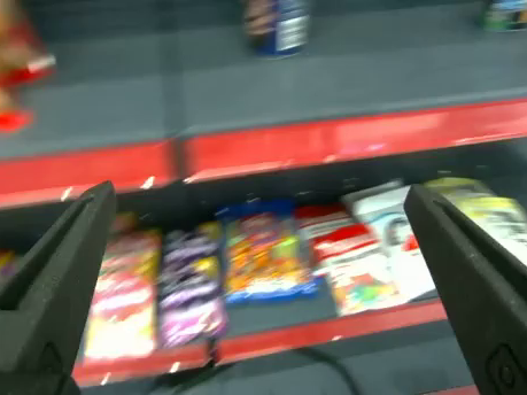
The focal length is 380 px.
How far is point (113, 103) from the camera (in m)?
0.398
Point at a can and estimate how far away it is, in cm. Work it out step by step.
Pixel: (277, 17)
Edges: (246, 28), (307, 28)
Span in pixels = 307 - 246 = 61 px
Actual span ≈ 7.4 cm
Depth = focal length · actual span / span in pixels = 380 · 7.4 / 61 = 46.1 cm
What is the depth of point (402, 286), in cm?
67.1
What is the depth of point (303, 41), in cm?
49.9
